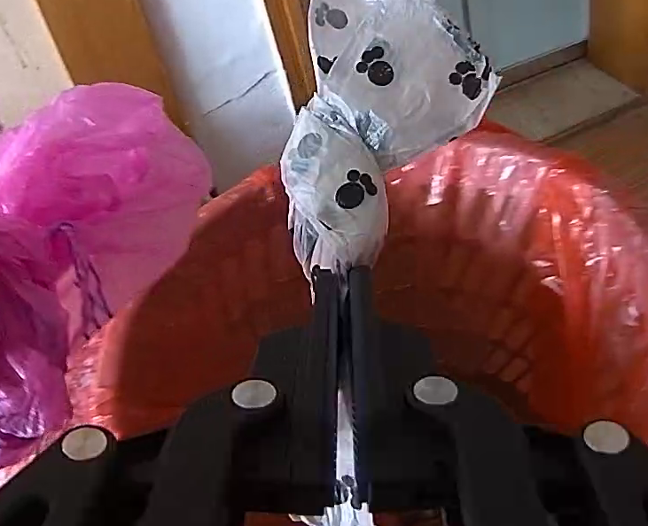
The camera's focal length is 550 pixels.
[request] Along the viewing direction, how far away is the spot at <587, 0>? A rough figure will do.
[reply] Maybe 136 cm.
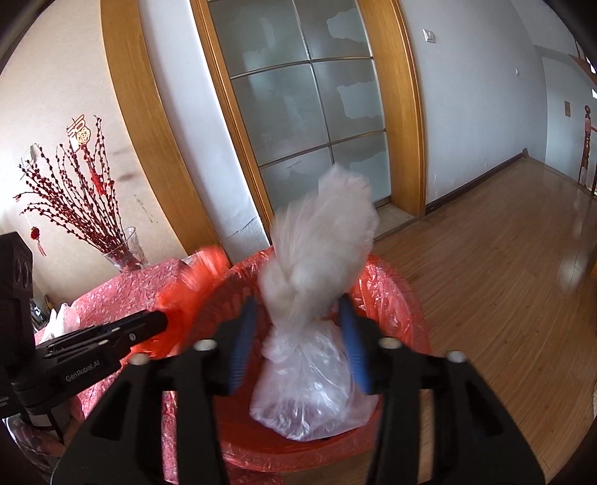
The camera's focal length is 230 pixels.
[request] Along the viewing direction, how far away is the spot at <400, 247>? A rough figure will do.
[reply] Maybe 126 cm.
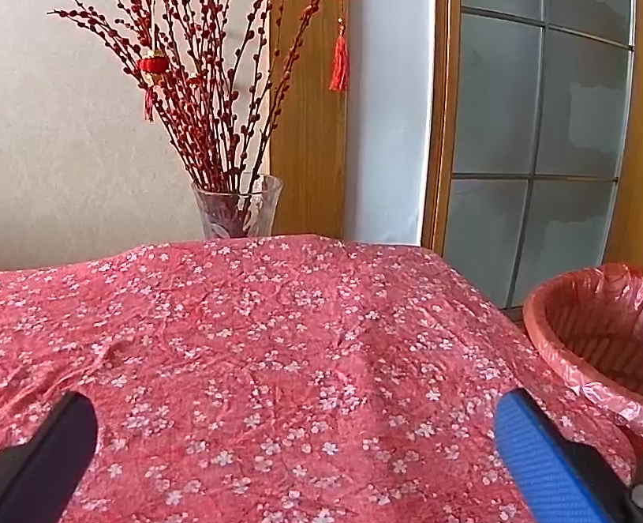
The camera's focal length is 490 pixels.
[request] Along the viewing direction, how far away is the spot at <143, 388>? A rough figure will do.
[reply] Maybe 32 cm.
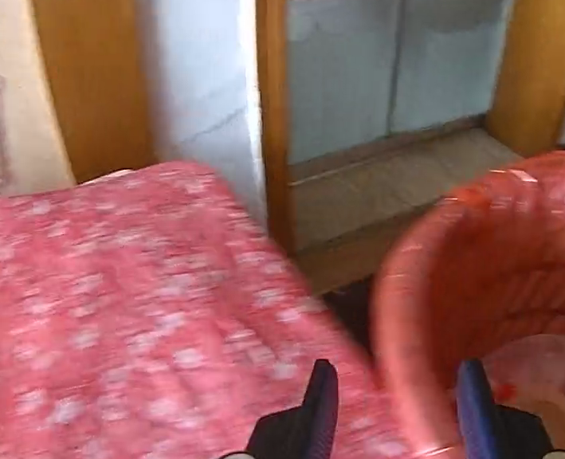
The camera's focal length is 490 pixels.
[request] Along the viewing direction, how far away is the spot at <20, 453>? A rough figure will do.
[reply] Maybe 18 cm.
